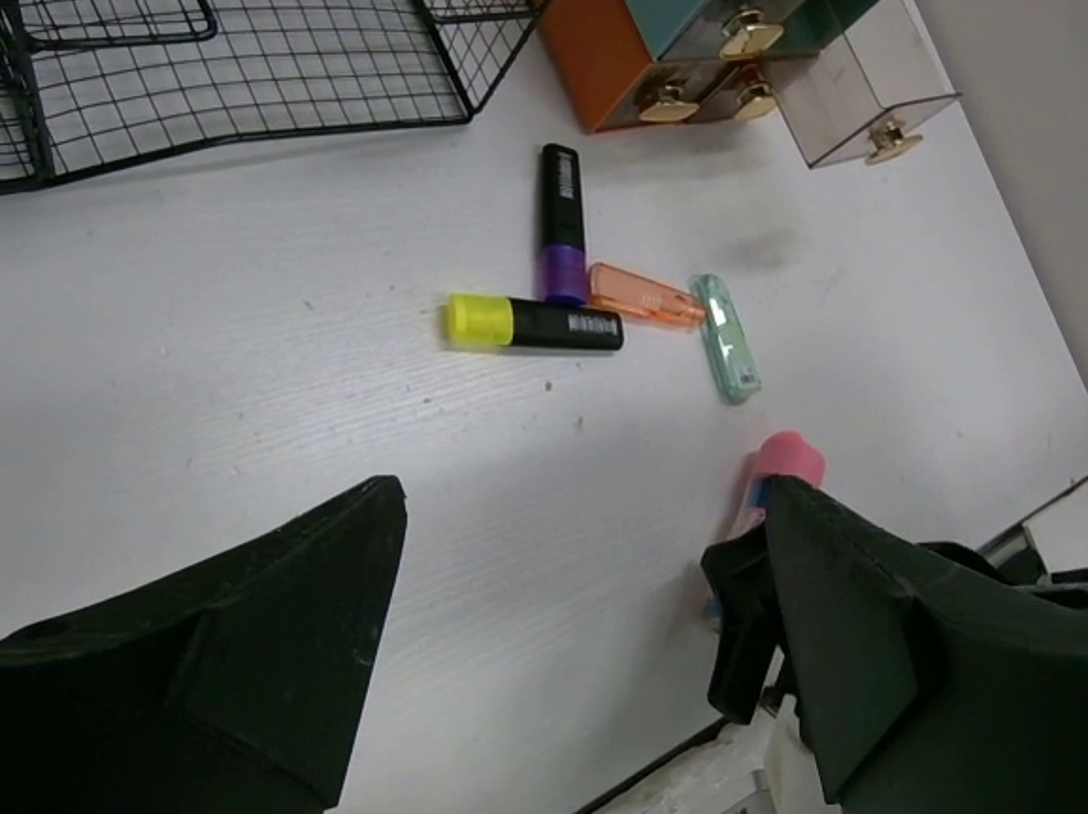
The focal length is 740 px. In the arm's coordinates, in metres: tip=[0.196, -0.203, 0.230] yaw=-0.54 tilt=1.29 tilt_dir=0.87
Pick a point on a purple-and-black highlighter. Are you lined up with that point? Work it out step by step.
Purple-and-black highlighter: at (562, 234)
Where the gripper would land if it went straight down: (353, 598)
Gap right in the image ~ 0.089 m
Gap up in the image ~ 0.207 m
Image right, in the arm's axes = (cos(yaw), sin(yaw)) = (cos(-0.54), sin(-0.54)) = (0.858, -0.514)
Image up, in the arm's axes = (-sin(yaw), cos(yaw)) = (0.514, 0.858)
Move = gap right * image right + gap up * image up = 0.089 * (0.858, -0.514) + 0.207 * (0.514, 0.858) = (0.183, 0.132) m
Target = tip + move = (0.196, -0.203) + (0.183, 0.132) = (0.379, -0.071) m
Distance to move = sqrt(0.183**2 + 0.132**2) = 0.226 m
Lined up (within 0.02 m)? 0.226 >= 0.02, so no
